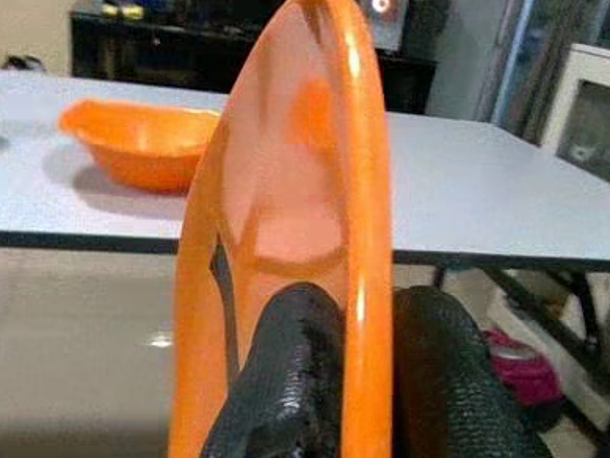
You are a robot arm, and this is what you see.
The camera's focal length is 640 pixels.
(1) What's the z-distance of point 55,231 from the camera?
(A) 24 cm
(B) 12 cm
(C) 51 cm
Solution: C
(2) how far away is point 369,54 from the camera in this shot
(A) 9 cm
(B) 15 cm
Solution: A
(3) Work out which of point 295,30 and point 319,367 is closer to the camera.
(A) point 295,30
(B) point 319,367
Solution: B
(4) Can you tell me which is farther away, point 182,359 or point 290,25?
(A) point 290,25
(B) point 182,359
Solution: B
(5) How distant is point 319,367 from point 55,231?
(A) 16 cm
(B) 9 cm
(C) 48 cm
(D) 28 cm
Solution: C
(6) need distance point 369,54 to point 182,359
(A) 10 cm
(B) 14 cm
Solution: B
